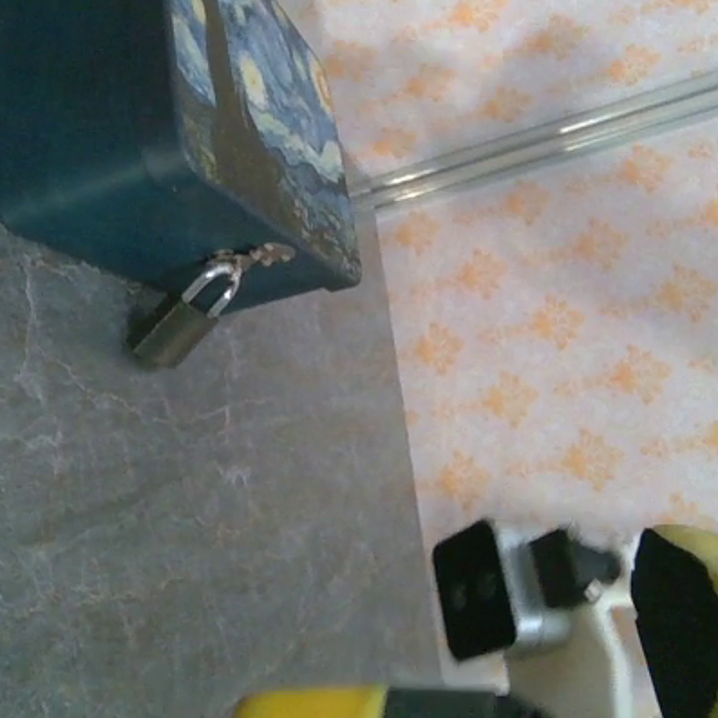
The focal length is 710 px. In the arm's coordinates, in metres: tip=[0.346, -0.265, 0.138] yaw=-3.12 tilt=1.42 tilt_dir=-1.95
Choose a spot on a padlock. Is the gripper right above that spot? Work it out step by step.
Padlock: at (185, 319)
Where the gripper would land: left of the picture
Offset right in the picture ≈ 0.100 m
Offset up in the picture ≈ 0.143 m
Picture right, in the arm's axes = (cos(yaw), sin(yaw)) = (cos(-3.12), sin(-3.12)) = (-1.000, -0.022)
Picture up, in the arm's axes = (-sin(yaw), cos(yaw)) = (0.022, -1.000)
Move = offset right * picture right + offset up * picture up = 0.100 * (-1.000, -0.022) + 0.143 * (0.022, -1.000) = (-0.097, -0.145) m
Target = tip + move = (0.346, -0.265) + (-0.097, -0.145) = (0.249, -0.410) m
Length of the move = sqrt((-0.097)^2 + (-0.145)^2) = 0.174 m
Lined up (within 0.02 m)? 0.174 >= 0.02, so no
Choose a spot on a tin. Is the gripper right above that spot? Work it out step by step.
Tin: at (91, 102)
Where the gripper would land: left of the picture
Offset right in the picture ≈ 0.007 m
Offset up in the picture ≈ 0.156 m
Picture right, in the arm's axes = (cos(yaw), sin(yaw)) = (cos(-3.12), sin(-3.12)) = (-1.000, -0.022)
Picture up, in the arm's axes = (-sin(yaw), cos(yaw)) = (0.022, -1.000)
Move = offset right * picture right + offset up * picture up = 0.007 * (-1.000, -0.022) + 0.156 * (0.022, -1.000) = (-0.004, -0.156) m
Target = tip + move = (0.346, -0.265) + (-0.004, -0.156) = (0.342, -0.421) m
Length of the move = sqrt((-0.004)^2 + (-0.156)^2) = 0.156 m
Lined up (within 0.02 m)? 0.156 >= 0.02, so no
